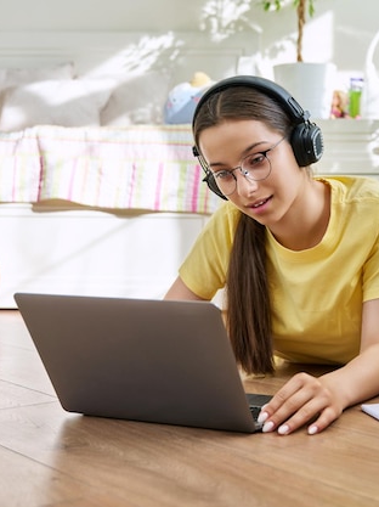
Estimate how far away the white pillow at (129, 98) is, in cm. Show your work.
Opposite edges: (101, 110), (162, 109)
True span ~ 26.1 cm
Span in the image = sqrt((162 - 101)**2 + (110 - 109)**2) = 61 px
Focal length ~ 860 px
Depth = focal length * true span / span in the image = 860 * 26.1 / 61 = 368.0 cm
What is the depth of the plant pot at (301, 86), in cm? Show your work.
Opposite edges: (273, 74), (335, 74)
True span ~ 24.0 cm
Span in the image = 335 - 273 = 62 px
Depth = focal length * true span / span in the image = 860 * 24.0 / 62 = 332.9 cm
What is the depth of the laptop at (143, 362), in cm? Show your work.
Opposite edges: (15, 295), (258, 429)
True span ~ 38.6 cm
Span in the image = sqrt((258 - 15)**2 + (429 - 295)**2) = 277 px
Depth = focal length * true span / span in the image = 860 * 38.6 / 277 = 119.8 cm
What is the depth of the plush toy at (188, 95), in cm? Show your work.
Opposite edges: (200, 71), (171, 124)
True span ~ 23.8 cm
Span in the image = sqrt((200 - 171)**2 + (124 - 71)**2) = 60 px
Depth = focal length * true span / span in the image = 860 * 23.8 / 60 = 341.1 cm
